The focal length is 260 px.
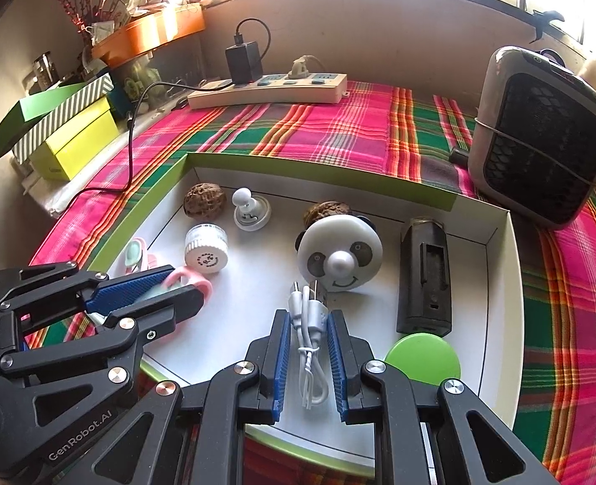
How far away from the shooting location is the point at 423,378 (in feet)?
0.25

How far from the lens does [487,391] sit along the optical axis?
84 mm

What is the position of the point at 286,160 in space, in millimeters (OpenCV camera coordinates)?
(-8, -53, 162)

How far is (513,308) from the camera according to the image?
89 mm

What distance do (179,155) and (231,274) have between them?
190mm

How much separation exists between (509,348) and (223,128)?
1.121 feet

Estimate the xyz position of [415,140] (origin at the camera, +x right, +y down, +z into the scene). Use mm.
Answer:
(120, -107, 232)

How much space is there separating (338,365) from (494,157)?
0.583 feet

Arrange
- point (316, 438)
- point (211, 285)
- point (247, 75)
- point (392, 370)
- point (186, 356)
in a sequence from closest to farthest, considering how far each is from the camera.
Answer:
point (392, 370), point (316, 438), point (186, 356), point (211, 285), point (247, 75)

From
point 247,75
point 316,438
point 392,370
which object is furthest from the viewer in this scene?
point 247,75

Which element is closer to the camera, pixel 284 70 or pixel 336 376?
pixel 336 376

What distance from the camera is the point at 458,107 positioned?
0.981 feet

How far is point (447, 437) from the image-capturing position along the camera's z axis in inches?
1.81

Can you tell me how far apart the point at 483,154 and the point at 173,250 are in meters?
0.24

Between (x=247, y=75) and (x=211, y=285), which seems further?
(x=247, y=75)

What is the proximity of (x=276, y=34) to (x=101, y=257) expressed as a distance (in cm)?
51.0

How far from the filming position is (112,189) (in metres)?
0.24

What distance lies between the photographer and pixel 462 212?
0.13m

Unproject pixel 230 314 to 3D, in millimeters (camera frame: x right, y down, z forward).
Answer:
(-38, 40, 137)

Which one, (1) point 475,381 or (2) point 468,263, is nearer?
(1) point 475,381

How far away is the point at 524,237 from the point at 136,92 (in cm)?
68.5

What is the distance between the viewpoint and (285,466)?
3.36 inches

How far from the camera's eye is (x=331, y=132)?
250mm
